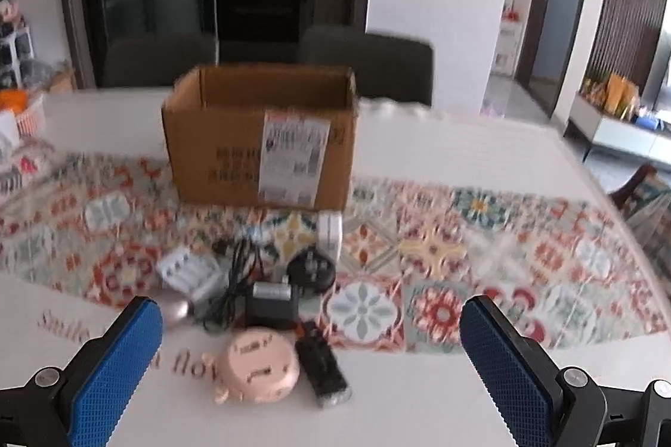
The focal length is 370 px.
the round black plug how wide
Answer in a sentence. The true width of the round black plug is 5.4 centimetres.
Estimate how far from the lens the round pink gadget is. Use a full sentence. The distance between the camera and the round pink gadget comes out to 28.9 centimetres.
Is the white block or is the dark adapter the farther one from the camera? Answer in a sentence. Of the white block and the dark adapter, the one with the larger depth is the white block.
